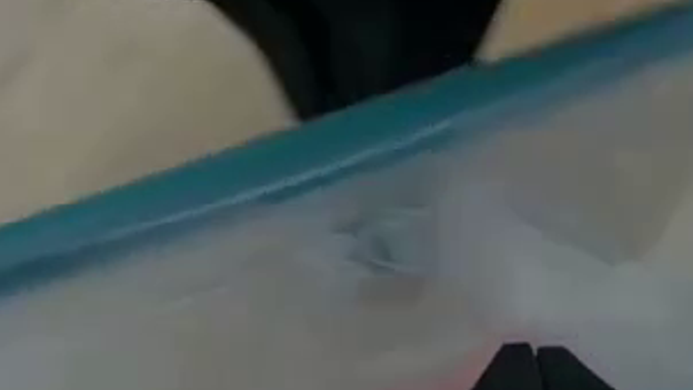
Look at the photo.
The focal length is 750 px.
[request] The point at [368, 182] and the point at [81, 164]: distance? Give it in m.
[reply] I get 0.081 metres.
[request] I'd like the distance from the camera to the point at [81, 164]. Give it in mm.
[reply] 224 millimetres from the camera.
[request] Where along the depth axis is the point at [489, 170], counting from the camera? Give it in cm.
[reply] Maybe 19.9 centimetres.
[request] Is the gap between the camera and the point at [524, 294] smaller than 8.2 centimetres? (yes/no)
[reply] No.
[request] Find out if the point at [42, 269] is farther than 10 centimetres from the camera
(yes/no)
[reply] Yes.
